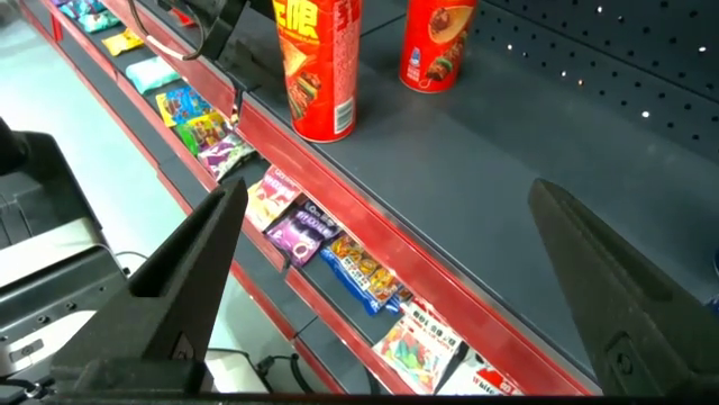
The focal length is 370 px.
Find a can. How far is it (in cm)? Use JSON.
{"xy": [318, 23], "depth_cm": 26.7}
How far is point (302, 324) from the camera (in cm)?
105.7
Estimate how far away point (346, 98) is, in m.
0.334
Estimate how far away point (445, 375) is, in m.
0.619
